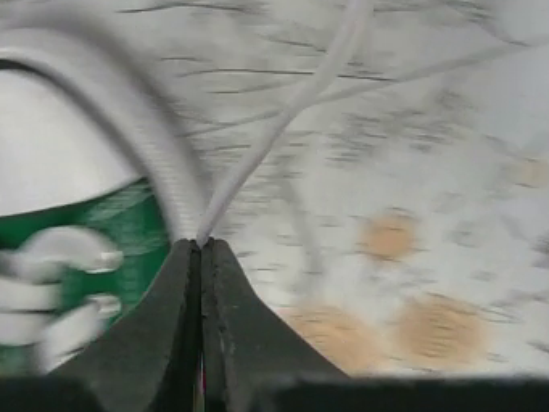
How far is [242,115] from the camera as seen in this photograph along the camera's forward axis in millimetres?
238

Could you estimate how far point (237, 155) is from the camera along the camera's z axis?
0.24 metres

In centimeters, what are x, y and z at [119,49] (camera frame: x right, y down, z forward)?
(-5.5, -5.6, 24.1)

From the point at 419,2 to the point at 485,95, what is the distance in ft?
0.11

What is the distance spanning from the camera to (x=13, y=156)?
0.21 meters

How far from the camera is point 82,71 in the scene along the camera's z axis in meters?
0.21

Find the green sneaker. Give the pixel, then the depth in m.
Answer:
(33,179), 0.216 m

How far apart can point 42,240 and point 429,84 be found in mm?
132

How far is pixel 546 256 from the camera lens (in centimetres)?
22.9

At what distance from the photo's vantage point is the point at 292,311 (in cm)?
25.8

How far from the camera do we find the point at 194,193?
0.787 ft

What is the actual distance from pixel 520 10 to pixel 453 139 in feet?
0.14

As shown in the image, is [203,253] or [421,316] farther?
[421,316]

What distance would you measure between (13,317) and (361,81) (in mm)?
136

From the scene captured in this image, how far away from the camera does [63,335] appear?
0.732 feet

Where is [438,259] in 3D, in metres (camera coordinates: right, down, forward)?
(0.054, 0.018, 0.238)

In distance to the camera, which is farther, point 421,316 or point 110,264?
point 421,316

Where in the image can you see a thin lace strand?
[317,82]

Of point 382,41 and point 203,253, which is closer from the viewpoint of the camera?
point 203,253
